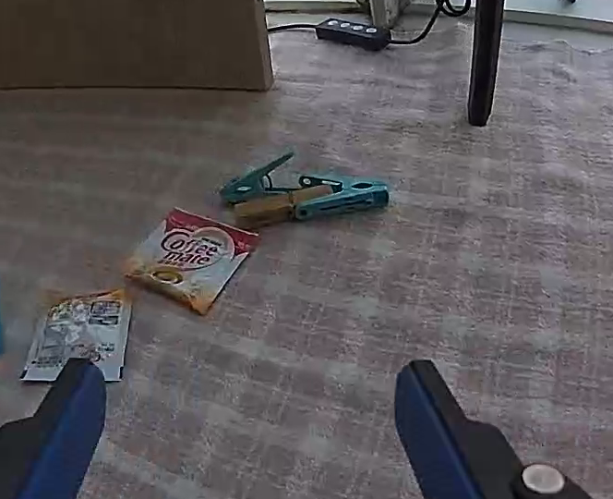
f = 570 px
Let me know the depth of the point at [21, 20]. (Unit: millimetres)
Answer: Around 458 millimetres.
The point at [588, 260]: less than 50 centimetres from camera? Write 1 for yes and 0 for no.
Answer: 1
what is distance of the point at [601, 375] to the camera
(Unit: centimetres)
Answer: Around 24.1 centimetres.
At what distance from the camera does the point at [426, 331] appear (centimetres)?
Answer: Around 27.4 centimetres.
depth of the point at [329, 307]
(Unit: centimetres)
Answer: Around 29.3 centimetres.
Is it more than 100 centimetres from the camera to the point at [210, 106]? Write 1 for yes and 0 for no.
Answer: 0
